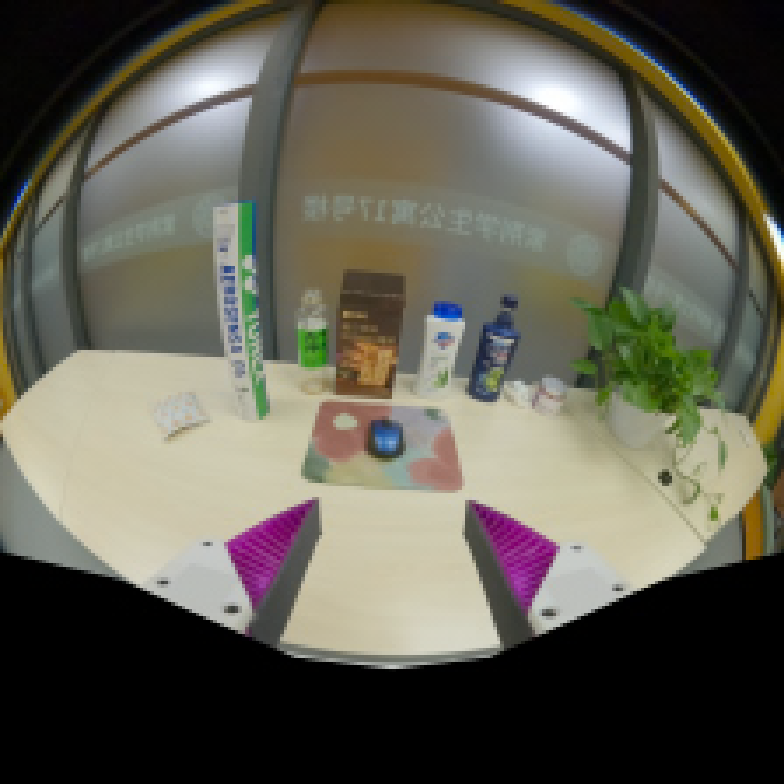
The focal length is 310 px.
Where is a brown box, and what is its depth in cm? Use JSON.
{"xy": [372, 306], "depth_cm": 52.2}
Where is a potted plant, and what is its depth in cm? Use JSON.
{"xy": [642, 365], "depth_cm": 48.2}
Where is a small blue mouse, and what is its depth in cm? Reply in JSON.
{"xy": [386, 435], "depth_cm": 49.2}
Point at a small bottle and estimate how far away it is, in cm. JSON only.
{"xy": [498, 337], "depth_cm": 58.0}
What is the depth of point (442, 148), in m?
0.514
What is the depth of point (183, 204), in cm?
55.0
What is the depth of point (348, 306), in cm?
52.0
